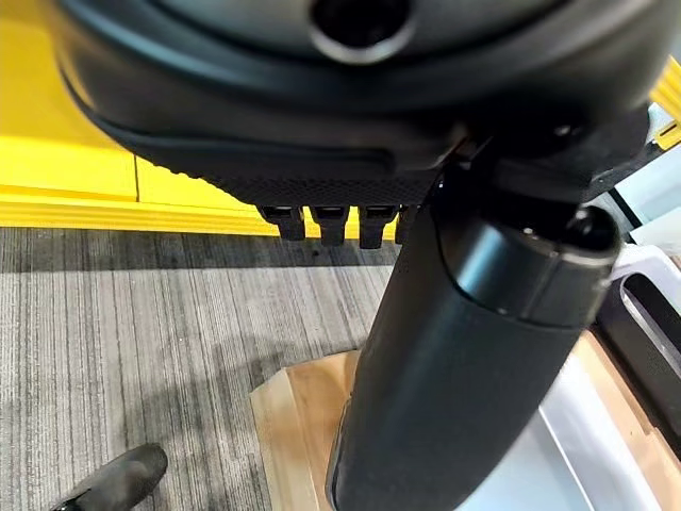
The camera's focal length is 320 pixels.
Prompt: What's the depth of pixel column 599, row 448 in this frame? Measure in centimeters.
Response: roughly 17.9 cm

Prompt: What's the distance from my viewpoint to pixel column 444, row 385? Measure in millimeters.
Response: roughly 83 mm

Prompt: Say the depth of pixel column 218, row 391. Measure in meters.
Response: roughly 0.551 m

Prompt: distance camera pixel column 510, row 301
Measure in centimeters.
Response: roughly 6.9 cm

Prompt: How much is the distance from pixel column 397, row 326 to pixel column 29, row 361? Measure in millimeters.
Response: roughly 633 mm

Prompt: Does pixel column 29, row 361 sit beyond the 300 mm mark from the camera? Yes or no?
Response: yes

